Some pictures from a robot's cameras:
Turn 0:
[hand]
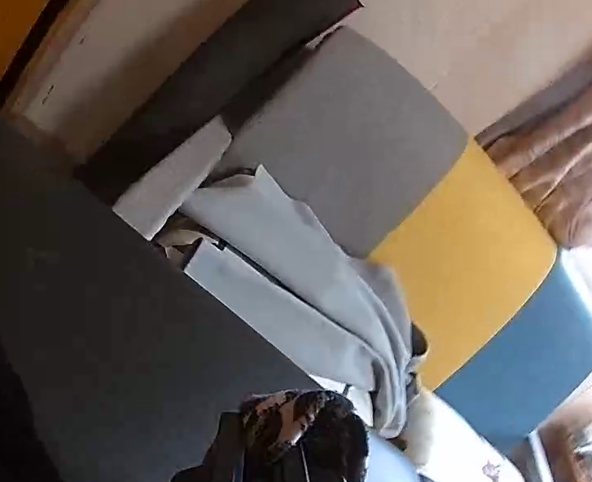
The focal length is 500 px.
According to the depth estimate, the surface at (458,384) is 45.5 inches from the camera.
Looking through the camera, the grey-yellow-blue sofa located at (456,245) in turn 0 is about 41.7 inches away.
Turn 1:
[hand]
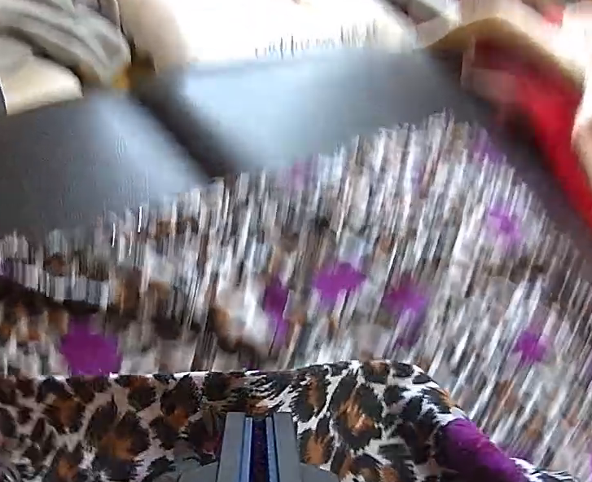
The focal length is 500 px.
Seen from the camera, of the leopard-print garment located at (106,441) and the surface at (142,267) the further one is the surface at (142,267).
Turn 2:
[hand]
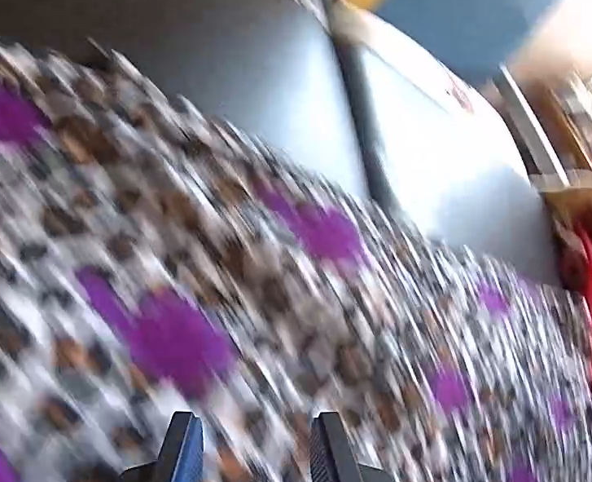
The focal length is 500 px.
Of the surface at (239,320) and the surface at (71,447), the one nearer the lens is the surface at (71,447).
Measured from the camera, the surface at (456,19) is 38.7 inches away.
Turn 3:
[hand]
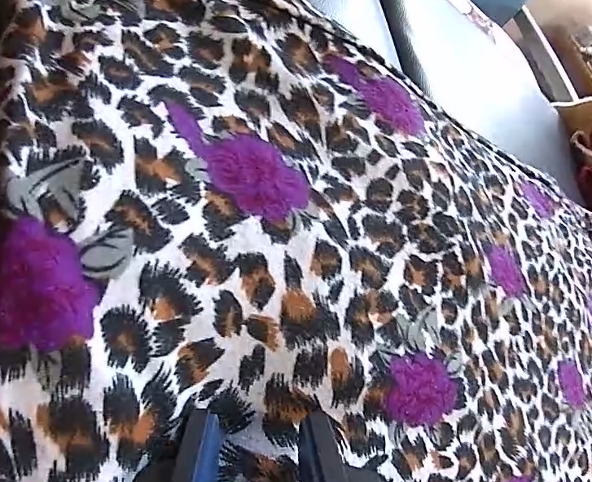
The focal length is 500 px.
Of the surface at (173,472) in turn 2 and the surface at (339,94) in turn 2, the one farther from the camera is the surface at (339,94) in turn 2.
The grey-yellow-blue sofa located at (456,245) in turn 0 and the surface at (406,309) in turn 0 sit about 7.3 inches from each other.
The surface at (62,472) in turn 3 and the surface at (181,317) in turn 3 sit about 1.8 inches from each other.
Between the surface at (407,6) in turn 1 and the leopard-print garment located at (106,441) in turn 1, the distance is 37.6 inches.
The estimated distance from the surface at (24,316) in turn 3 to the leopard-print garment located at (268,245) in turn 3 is 2.8 inches.
